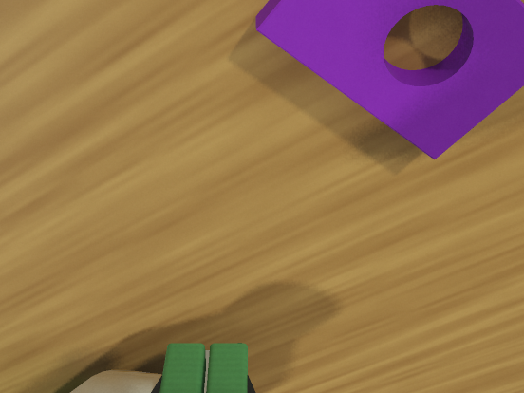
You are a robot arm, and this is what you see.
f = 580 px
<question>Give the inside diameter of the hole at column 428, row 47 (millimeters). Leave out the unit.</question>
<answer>21</answer>
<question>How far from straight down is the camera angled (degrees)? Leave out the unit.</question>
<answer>40</answer>
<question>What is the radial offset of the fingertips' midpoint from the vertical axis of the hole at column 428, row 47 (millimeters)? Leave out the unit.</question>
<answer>76</answer>
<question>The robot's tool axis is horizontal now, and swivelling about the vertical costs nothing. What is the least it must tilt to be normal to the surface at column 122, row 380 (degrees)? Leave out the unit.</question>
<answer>33</answer>
